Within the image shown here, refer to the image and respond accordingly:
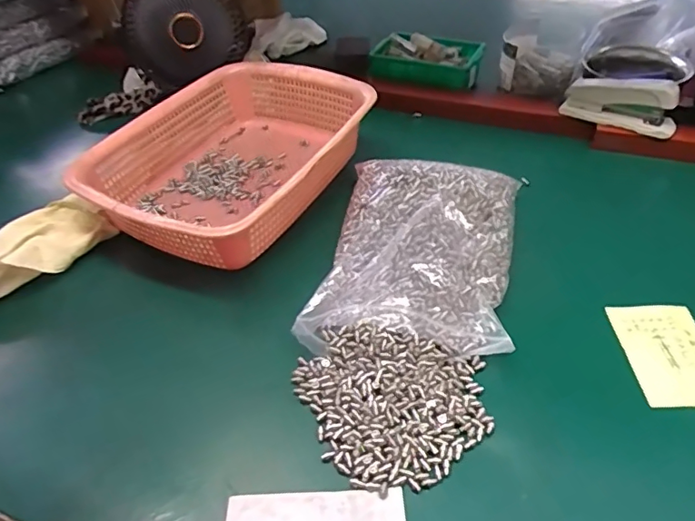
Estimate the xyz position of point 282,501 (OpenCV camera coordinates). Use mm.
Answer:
(-41, 153, 340)

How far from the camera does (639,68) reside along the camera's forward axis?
69.4cm

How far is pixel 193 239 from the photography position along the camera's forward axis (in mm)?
461

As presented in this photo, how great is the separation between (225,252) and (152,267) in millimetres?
103

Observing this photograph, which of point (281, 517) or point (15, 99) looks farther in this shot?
point (15, 99)

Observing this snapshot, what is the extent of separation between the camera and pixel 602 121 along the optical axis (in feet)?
2.09

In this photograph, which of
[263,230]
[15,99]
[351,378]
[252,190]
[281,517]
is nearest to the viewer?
[281,517]

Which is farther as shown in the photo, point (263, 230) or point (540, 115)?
point (540, 115)

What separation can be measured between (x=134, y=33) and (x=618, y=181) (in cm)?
66.5

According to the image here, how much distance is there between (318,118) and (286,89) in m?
0.05

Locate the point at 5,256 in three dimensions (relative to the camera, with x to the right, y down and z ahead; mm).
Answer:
(-307, -4, 480)

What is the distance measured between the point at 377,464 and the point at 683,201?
0.46 meters

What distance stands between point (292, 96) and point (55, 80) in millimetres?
505

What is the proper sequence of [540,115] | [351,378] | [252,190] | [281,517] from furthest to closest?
[540,115] > [252,190] > [351,378] > [281,517]

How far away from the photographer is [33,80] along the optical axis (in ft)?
2.94

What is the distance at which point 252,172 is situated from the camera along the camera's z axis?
635 mm

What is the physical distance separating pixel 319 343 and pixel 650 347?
0.26 metres

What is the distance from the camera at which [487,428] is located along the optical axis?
0.37 metres

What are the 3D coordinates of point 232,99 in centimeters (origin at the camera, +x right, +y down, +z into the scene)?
(-14.8, -20.6, 68.4)

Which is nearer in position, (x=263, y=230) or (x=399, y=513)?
(x=399, y=513)

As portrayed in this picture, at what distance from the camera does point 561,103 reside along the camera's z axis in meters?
0.68

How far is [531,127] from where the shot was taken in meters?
0.68

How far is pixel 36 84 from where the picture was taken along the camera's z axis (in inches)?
35.08
